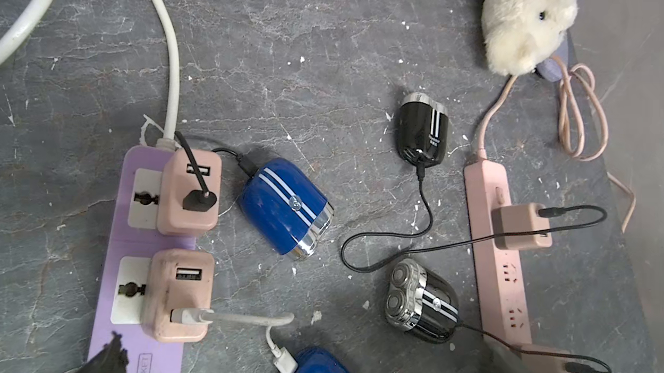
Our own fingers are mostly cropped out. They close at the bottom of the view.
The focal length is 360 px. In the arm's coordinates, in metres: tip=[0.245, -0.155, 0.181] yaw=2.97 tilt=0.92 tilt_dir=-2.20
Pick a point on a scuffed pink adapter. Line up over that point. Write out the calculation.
Scuffed pink adapter: at (178, 293)
Spot straight below the gripper: (203, 336)
Gap right in the picture ≈ -0.013 m
Gap up in the picture ≈ 0.019 m
Picture right, in the arm's axes = (cos(yaw), sin(yaw)) = (cos(2.97), sin(2.97)) = (-0.985, 0.171)
Picture up, in the arm's axes = (-sin(yaw), cos(yaw)) = (-0.171, -0.985)
Move = gap right · picture right + gap up · picture up = -0.013 · (-0.985, 0.171) + 0.019 · (-0.171, -0.985) = (0.010, -0.021) m
New position = tip + move = (0.245, -0.155) + (0.010, -0.021) = (0.255, -0.176) m
Length of the move = √(0.010² + (-0.021)²) = 0.023 m
Lined up already (within 0.02 m)? 0.023 ≥ 0.02, so no
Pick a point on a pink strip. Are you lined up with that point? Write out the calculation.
Pink strip: at (504, 280)
Spot straight below the gripper: (203, 336)
Gap right in the picture ≈ 0.326 m
Gap up in the picture ≈ 0.029 m
Picture right, in the arm's axes = (cos(yaw), sin(yaw)) = (cos(2.97), sin(2.97)) = (-0.985, 0.171)
Picture up, in the arm's axes = (-sin(yaw), cos(yaw)) = (-0.171, -0.985)
Move = gap right · picture right + gap up · picture up = 0.326 · (-0.985, 0.171) + 0.029 · (-0.171, -0.985) = (-0.326, 0.027) m
New position = tip + move = (0.245, -0.155) + (-0.326, 0.027) = (-0.081, -0.128) m
Length of the move = √((-0.326)² + 0.027²) = 0.327 m
Lined up (within 0.02 m)? 0.327 ≥ 0.02, so no
